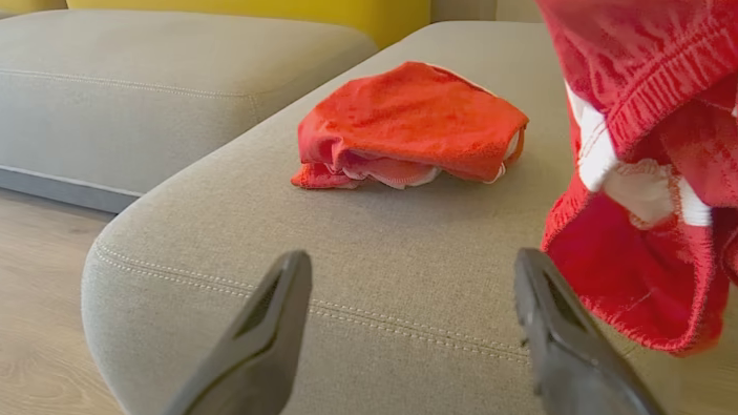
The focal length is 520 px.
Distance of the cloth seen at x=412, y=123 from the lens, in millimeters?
around 446 mm
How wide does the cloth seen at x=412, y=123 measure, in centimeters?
around 11.4 cm
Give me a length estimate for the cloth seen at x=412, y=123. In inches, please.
around 7.9 in
